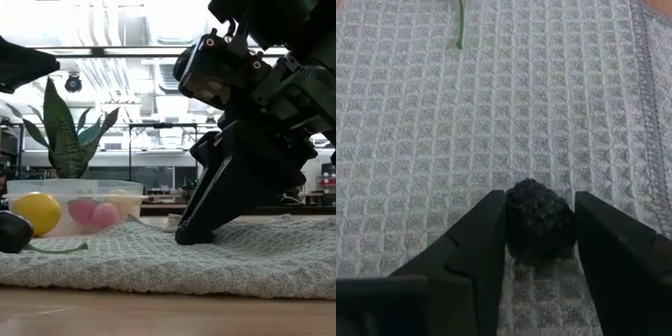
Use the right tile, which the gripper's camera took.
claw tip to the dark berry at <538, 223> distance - 0.013 meters
